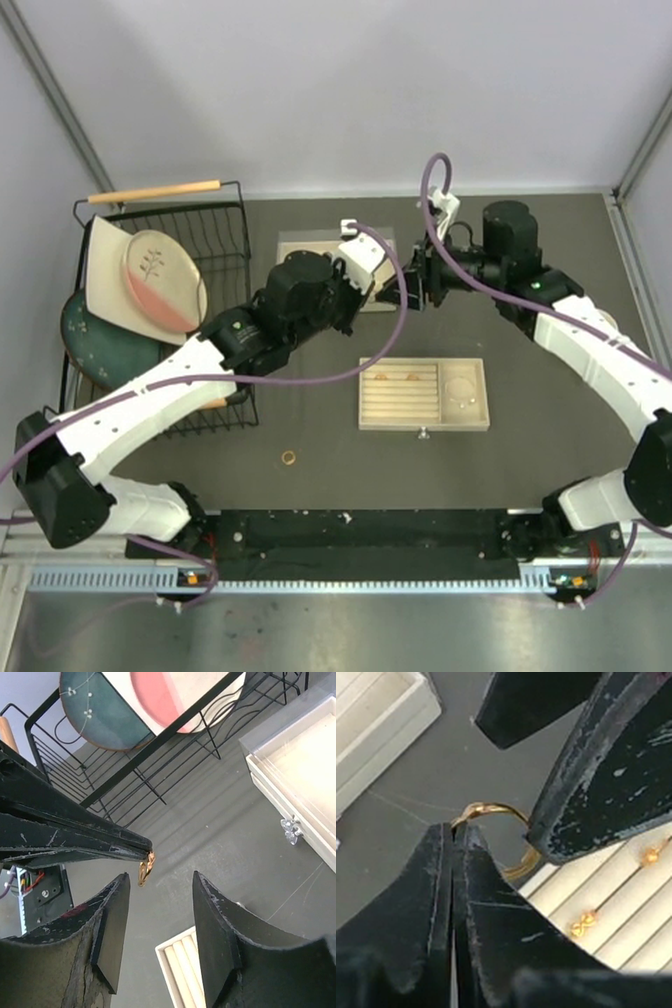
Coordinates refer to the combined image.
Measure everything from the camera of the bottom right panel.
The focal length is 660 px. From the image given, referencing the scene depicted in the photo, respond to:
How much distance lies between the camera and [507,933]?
0.087 metres

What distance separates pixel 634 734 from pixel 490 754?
1.019ft

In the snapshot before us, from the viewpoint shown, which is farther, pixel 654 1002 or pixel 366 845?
pixel 366 845

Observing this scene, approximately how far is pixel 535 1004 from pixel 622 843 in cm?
36.2

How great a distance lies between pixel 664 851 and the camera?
0.390 m

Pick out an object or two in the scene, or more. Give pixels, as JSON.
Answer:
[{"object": "small gold ring", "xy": [497, 825]}]

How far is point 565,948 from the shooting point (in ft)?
0.273

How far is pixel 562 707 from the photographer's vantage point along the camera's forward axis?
161 mm

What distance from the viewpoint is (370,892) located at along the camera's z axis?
1.341ft

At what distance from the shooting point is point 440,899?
0.327 feet

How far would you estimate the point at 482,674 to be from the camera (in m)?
0.430

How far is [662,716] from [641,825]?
29mm

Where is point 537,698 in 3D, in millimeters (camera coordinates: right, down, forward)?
(8, -34, 156)

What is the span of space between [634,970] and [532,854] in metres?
0.347

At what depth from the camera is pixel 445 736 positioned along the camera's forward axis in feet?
1.392

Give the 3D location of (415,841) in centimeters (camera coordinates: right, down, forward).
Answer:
(-5.6, 0.1, 41.2)

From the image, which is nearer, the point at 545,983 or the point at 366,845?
the point at 545,983

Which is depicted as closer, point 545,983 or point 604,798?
point 545,983
